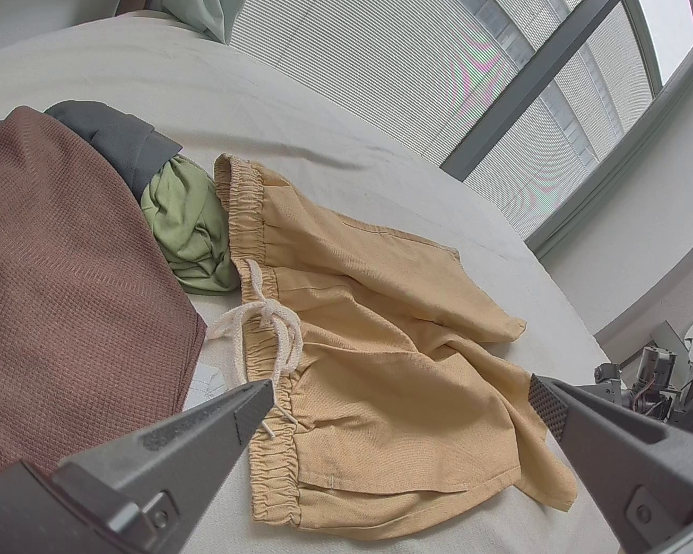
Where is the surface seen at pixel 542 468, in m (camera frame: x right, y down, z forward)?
(0.213, 0.233, 0.233)

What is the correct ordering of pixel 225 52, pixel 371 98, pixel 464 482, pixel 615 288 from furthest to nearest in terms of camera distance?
pixel 615 288, pixel 371 98, pixel 225 52, pixel 464 482

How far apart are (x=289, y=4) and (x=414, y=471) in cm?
126.8

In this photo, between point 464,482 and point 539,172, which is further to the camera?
point 539,172

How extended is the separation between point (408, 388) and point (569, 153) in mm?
1925

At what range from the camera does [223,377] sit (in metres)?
0.188

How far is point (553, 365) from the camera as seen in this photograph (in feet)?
1.525

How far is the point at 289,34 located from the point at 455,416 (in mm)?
1216

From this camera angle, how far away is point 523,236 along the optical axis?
1.797 m

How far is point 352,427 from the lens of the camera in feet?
0.673

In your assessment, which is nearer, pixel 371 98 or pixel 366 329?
pixel 366 329

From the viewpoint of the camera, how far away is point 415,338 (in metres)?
0.279

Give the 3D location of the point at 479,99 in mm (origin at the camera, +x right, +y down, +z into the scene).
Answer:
(648, -890, 1092)

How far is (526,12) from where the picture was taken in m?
0.746

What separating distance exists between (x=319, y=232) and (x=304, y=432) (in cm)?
15.7

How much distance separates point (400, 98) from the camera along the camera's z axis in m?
1.057

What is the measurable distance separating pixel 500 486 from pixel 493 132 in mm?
1470

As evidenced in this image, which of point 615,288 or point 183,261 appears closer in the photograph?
point 183,261

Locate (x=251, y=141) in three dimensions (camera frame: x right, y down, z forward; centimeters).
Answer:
(-15.1, -20.2, 38.6)

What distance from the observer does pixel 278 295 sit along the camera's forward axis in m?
0.225

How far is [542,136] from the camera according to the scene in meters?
1.191

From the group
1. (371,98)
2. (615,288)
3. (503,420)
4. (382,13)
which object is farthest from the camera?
(615,288)

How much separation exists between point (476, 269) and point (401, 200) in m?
0.233
